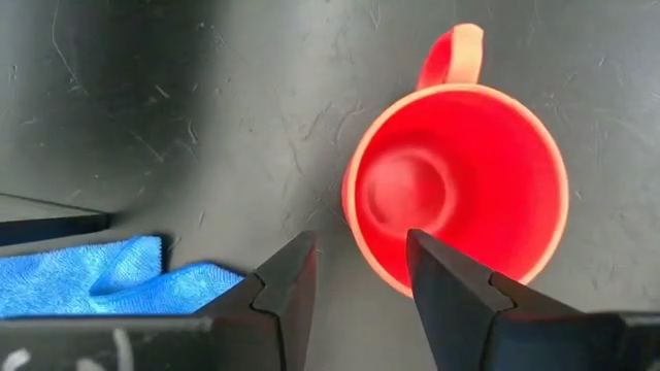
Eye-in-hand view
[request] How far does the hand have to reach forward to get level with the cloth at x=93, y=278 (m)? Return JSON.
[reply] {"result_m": 0.070}
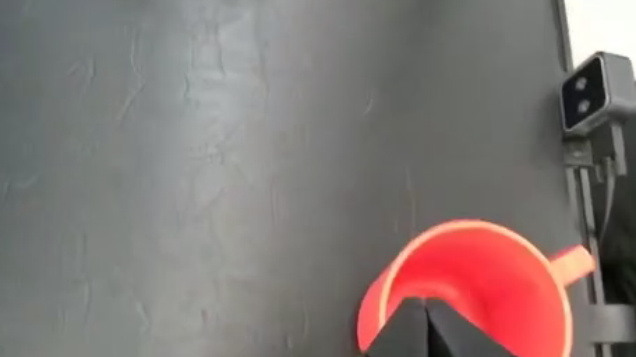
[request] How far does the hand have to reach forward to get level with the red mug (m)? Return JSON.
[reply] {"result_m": 0.123}
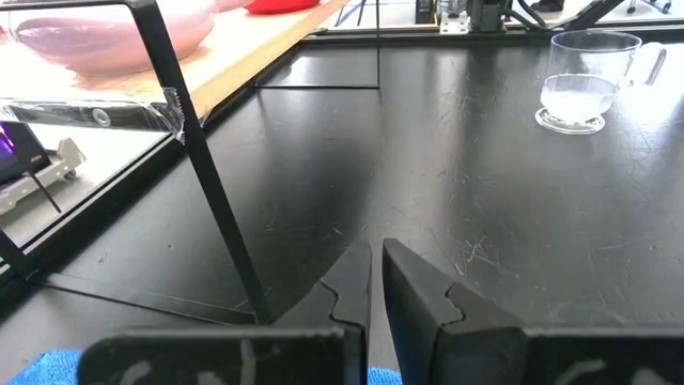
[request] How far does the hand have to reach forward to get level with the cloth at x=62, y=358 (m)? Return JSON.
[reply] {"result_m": 0.051}
